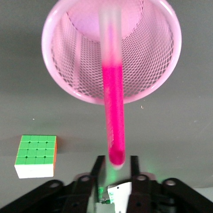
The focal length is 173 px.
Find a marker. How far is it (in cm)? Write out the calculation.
Position in the image: (113, 111)
Edges: (103, 87), (123, 86)
Size in the image = sqrt((123 - 103)**2 + (87 - 86)**2) = 20 px
Physical size ~ 1.4 cm
Depth = focal length * physical size / size in the image = 173 * 1.4 / 20 = 12.1 cm
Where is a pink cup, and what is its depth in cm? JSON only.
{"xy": [163, 66], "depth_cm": 13.3}
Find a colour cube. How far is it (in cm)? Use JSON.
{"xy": [36, 155], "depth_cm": 29.6}
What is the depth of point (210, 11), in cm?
19.4
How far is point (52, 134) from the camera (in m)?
0.33
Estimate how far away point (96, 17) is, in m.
0.17
